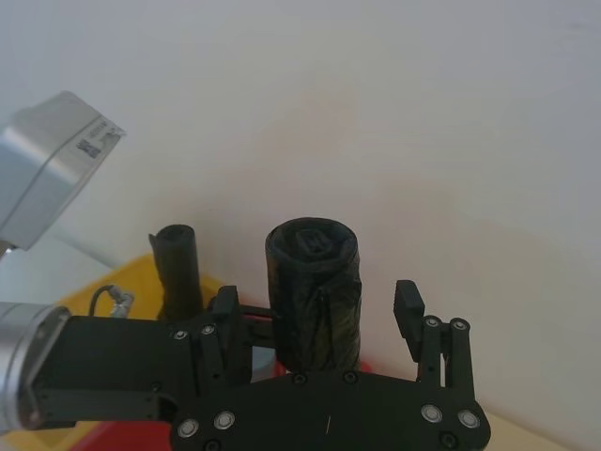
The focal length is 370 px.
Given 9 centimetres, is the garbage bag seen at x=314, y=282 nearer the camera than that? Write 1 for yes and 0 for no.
0

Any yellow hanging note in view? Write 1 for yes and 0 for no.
0

